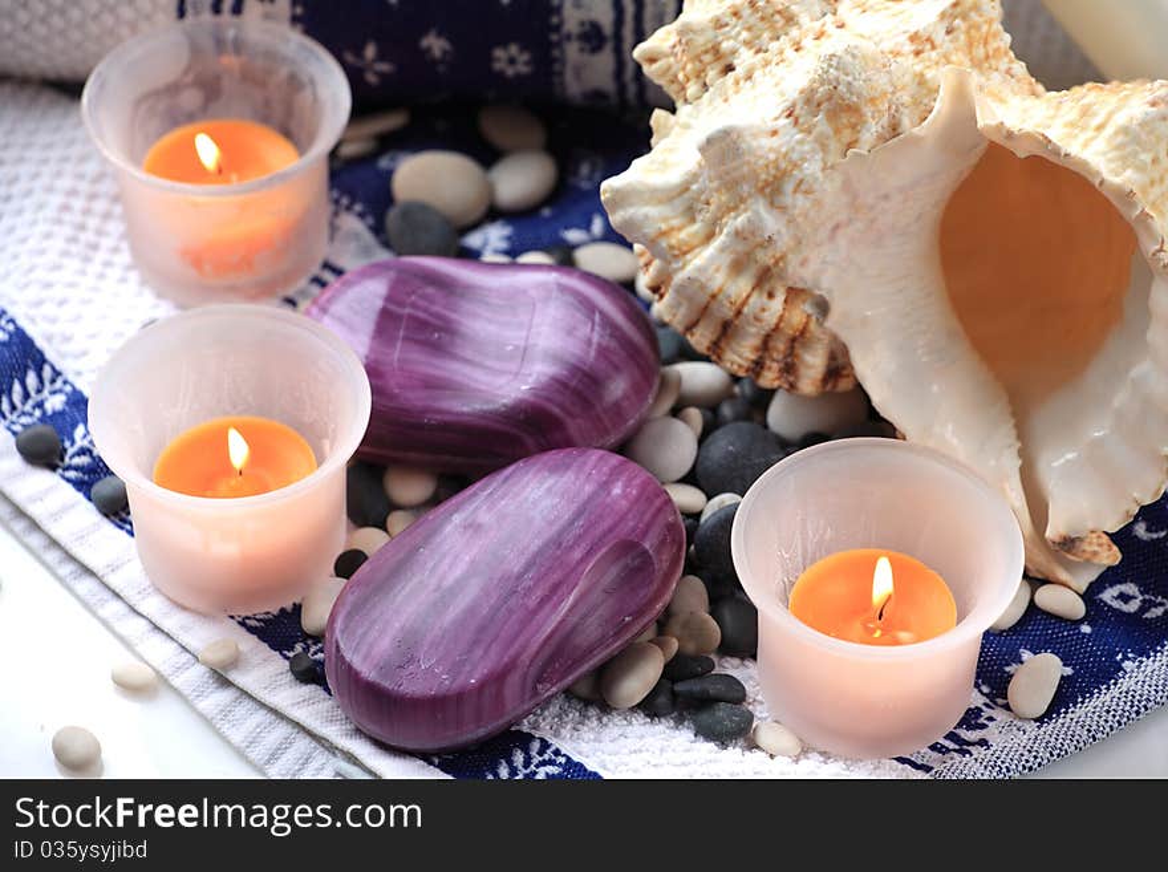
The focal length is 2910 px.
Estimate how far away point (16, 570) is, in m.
0.689
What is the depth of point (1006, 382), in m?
0.697
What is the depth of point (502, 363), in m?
0.698
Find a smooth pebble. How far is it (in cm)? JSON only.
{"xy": [443, 185], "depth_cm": 78.1}
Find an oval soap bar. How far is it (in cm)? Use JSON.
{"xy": [503, 597], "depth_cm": 64.5}
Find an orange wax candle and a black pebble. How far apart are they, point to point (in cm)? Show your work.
Orange wax candle: pixel (234, 458), depth ≈ 68.4 cm
Black pebble: pixel (737, 457), depth ≈ 70.3 cm
Offset across the image ≈ 11.9 cm
Depth offset = 70.3 − 68.4 = 1.9 cm
Distance = √(offset across the image² + depth offset²) = √(11.9² + 1.9²) = 12.1 cm
